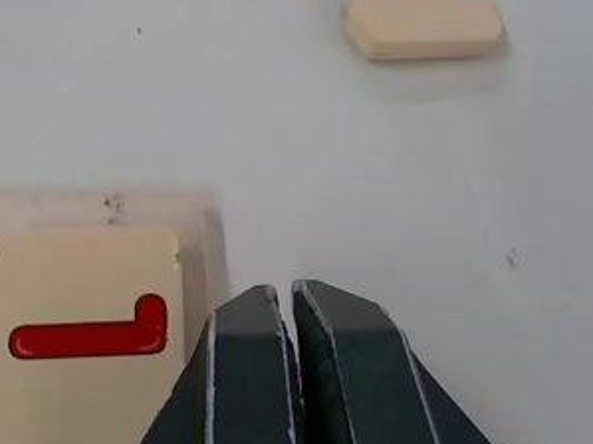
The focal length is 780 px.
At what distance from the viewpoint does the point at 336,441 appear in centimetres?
6.9

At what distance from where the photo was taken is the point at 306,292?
0.101 m

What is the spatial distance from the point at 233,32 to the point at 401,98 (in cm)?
3.0

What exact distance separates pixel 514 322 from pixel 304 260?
0.106ft

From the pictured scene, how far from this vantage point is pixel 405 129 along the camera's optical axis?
0.421 feet

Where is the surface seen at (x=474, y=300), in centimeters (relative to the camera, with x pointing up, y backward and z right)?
(-1.2, -11.8, 2.6)

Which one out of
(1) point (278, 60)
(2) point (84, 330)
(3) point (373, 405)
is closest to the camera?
(3) point (373, 405)

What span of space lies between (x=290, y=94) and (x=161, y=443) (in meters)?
0.072

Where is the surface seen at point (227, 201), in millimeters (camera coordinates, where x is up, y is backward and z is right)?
(3, -116, -11)

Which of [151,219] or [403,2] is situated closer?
[151,219]

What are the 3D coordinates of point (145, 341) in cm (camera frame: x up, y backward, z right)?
(-1.6, -10.1, -2.0)

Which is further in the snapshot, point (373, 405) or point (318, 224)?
point (318, 224)

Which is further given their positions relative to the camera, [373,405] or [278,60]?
[278,60]

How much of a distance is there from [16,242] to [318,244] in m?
0.044

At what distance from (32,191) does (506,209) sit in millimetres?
73

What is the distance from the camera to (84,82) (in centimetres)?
12.1

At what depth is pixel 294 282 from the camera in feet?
0.351

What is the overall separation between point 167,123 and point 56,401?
47 mm

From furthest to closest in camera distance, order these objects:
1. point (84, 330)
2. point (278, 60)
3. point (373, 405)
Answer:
point (278, 60) → point (84, 330) → point (373, 405)

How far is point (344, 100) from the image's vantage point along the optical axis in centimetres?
12.8

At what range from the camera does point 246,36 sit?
13.0cm

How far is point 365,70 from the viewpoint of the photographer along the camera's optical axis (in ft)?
0.432

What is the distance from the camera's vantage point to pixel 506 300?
4.67 inches
